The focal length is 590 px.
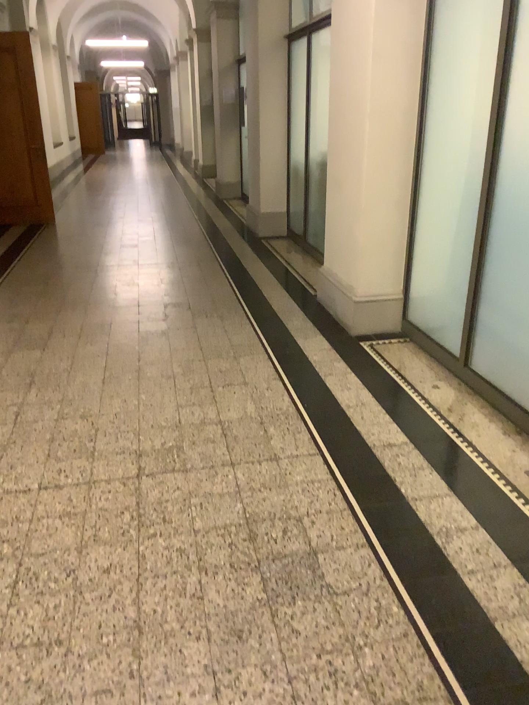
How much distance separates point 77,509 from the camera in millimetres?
2307

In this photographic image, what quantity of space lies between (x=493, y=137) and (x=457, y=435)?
4.81ft

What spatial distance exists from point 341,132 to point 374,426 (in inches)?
75.6

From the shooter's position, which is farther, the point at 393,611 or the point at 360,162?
the point at 360,162

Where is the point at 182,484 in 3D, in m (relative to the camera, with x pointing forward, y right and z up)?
(2.46, -0.35, -0.56)

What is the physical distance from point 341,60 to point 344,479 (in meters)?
2.50

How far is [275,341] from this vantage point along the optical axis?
396cm

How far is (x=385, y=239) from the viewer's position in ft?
12.7

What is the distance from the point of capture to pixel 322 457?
2641mm

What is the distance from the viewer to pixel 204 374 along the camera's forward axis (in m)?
3.46

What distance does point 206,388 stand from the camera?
130 inches

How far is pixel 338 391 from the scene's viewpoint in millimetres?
3258

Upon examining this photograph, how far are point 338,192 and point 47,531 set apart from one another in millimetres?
2756

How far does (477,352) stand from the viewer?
3.24 metres

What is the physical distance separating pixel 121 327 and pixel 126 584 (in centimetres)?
253

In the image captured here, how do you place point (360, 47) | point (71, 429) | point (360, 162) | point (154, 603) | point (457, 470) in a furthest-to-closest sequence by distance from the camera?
point (360, 162)
point (360, 47)
point (71, 429)
point (457, 470)
point (154, 603)

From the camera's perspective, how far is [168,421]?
2953mm

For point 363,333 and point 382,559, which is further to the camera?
point 363,333

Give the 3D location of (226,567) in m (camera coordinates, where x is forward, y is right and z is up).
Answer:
(2.01, -0.14, -0.74)

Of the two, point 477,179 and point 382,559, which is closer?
point 382,559

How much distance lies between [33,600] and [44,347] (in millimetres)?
2301

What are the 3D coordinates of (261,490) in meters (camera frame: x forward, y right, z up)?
(2.42, -0.02, -0.58)

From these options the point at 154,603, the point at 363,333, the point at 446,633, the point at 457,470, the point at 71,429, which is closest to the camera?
the point at 446,633
